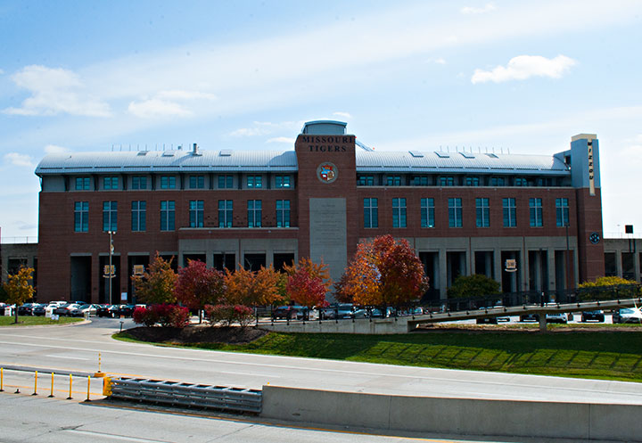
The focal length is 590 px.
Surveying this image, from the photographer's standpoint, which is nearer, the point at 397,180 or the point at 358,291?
the point at 358,291

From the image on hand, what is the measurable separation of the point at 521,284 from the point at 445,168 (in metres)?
18.0

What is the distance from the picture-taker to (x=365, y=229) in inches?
2857

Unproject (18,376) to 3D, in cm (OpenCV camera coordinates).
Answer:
(-1162, 595, 2280)

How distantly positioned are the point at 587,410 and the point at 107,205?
68057mm

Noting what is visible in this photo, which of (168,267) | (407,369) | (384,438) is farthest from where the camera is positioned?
(168,267)

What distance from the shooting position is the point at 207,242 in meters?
69.4

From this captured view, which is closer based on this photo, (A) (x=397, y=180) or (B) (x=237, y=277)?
(B) (x=237, y=277)

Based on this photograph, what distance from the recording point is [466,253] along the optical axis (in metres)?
74.6

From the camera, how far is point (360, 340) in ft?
125

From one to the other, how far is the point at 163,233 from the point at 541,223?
47.7 metres

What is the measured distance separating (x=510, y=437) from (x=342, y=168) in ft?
193

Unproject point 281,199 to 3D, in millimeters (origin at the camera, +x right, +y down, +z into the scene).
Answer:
(-4913, -2760, 73562)

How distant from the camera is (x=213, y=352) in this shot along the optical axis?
107 feet

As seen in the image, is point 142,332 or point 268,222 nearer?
point 142,332

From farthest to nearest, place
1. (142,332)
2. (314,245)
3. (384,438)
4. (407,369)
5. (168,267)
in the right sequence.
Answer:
(314,245) > (168,267) > (142,332) > (407,369) > (384,438)

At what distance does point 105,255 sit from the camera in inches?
2825

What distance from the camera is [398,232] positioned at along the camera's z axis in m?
73.4

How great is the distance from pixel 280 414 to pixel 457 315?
26.2 metres

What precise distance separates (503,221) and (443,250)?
8.93m

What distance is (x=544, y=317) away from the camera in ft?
126

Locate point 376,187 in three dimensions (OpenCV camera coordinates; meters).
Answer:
(6.89, -4.19, 73.50)

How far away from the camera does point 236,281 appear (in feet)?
145
